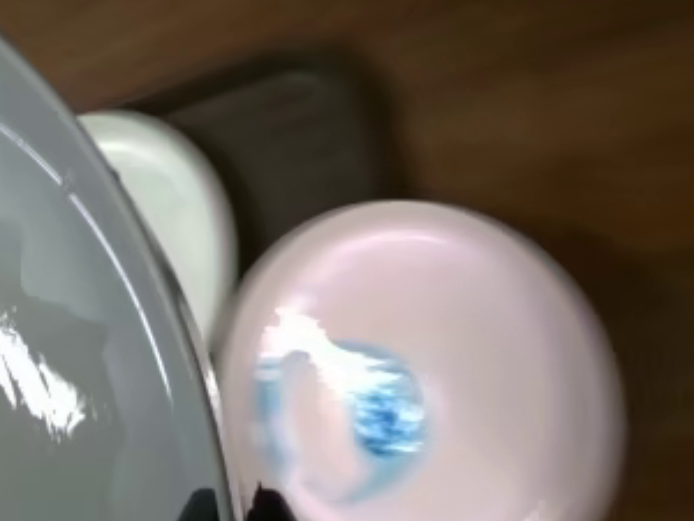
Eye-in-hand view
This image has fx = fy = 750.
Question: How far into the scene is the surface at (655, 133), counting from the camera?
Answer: It's 37.2 cm away.

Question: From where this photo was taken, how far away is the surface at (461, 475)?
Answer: I'd say 37.1 cm.

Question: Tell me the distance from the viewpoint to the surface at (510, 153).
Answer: 38.6 cm.

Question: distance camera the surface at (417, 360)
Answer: The camera is 38.2 cm from the surface at (417, 360).

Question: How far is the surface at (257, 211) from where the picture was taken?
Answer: Looks like 41.5 cm.

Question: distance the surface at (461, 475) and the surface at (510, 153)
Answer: Somewhere around 15.8 cm.

